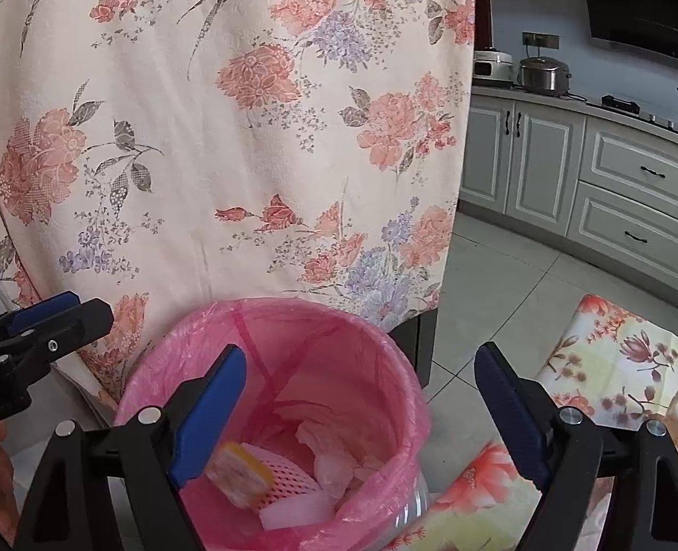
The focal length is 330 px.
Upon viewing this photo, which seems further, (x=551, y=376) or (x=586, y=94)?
(x=586, y=94)

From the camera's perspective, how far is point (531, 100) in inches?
47.89

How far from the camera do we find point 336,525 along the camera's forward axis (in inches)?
5.13

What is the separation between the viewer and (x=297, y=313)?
12.18 inches

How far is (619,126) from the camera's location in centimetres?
92.4

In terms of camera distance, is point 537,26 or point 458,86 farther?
point 537,26

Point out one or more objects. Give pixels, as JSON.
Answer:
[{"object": "pink bag", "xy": [385, 390]}, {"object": "floral tablecloth", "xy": [641, 370]}, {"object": "pink foam net", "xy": [283, 479]}, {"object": "yellow-and-white scrap", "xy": [238, 470]}]

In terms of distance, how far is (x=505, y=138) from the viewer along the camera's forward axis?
1.440 metres

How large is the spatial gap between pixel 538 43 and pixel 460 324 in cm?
180.6

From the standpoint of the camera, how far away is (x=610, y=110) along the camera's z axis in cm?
94.5

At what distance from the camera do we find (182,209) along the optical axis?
30.7 centimetres

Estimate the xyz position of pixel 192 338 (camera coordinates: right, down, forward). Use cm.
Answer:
(-14.2, 6.2, 29.2)

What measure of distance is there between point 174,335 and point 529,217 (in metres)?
1.762

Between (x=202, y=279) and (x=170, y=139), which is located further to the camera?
(x=202, y=279)

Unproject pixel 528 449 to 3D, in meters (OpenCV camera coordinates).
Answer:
(0.048, 0.045, 0.066)

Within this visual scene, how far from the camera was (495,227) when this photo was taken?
5.743ft

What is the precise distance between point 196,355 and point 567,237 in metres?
1.727

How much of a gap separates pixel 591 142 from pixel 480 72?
0.788m
